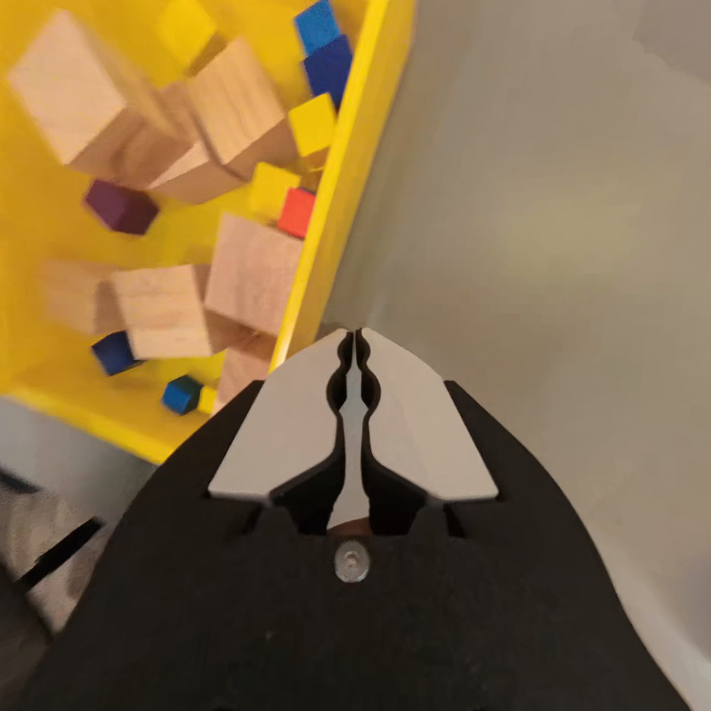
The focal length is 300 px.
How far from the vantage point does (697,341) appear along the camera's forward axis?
6.84 inches

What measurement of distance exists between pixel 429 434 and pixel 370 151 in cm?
14.3

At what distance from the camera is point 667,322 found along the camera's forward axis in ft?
0.571

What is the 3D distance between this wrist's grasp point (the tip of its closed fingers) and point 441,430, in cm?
7.5

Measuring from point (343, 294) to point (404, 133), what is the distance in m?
0.099

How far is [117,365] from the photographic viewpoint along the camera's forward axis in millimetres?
207

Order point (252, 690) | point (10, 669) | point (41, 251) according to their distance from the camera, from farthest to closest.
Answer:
point (10, 669)
point (41, 251)
point (252, 690)

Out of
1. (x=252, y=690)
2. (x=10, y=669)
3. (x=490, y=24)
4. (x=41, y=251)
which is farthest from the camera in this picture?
(x=10, y=669)

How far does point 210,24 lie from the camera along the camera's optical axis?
14.7 cm

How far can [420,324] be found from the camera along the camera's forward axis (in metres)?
0.199

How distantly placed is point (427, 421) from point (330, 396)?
30 millimetres

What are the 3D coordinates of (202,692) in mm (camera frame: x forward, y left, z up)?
(37, 19, -42)

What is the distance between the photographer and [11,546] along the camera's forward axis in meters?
1.466

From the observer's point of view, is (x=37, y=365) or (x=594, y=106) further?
(x=37, y=365)

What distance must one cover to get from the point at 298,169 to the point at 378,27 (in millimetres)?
100

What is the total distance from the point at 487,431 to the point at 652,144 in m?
0.190

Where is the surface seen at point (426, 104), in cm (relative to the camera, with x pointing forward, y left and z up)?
(16.5, -3.9, 13.9)

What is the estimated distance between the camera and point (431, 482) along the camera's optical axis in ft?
0.217

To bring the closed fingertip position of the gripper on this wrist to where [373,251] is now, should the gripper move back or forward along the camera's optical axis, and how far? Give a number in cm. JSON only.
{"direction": "forward", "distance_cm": 4.8}

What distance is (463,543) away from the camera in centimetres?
5.2

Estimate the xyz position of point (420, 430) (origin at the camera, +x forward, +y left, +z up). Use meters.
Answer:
(0.078, -0.017, -0.020)

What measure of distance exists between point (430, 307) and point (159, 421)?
0.652ft

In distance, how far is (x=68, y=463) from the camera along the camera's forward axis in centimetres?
29.3

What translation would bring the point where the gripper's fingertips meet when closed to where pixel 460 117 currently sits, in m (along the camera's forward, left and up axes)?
(0.021, -0.059, 0.121)

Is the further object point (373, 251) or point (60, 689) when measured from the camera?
point (373, 251)

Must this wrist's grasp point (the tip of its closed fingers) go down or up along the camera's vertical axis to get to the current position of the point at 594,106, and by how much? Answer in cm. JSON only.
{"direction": "up", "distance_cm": 11.8}

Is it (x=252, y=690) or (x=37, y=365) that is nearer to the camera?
(x=252, y=690)
